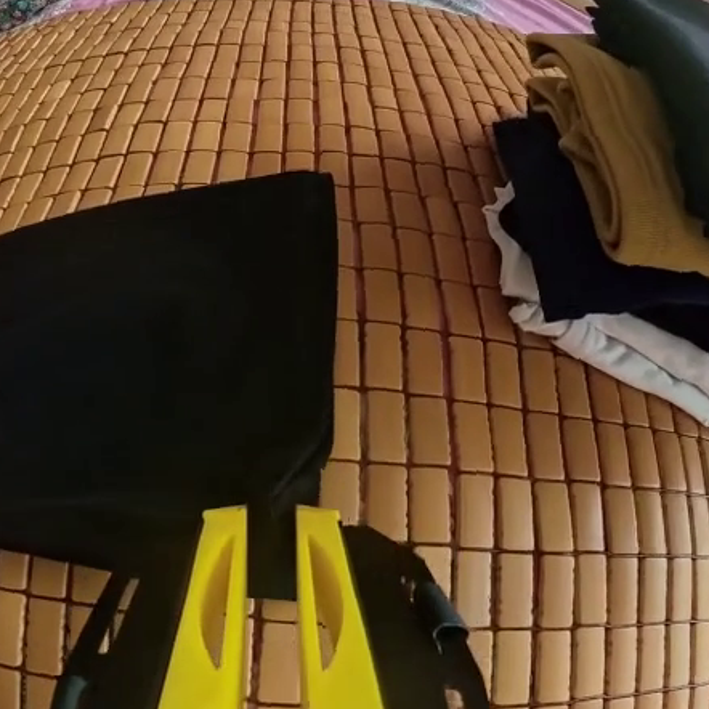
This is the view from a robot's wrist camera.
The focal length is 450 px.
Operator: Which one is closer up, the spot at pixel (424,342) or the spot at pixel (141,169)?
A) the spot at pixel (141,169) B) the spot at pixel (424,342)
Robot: B
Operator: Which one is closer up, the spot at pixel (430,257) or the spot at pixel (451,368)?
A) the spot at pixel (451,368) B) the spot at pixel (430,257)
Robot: A
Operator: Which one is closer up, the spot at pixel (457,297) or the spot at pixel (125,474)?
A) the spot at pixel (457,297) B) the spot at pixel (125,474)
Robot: B
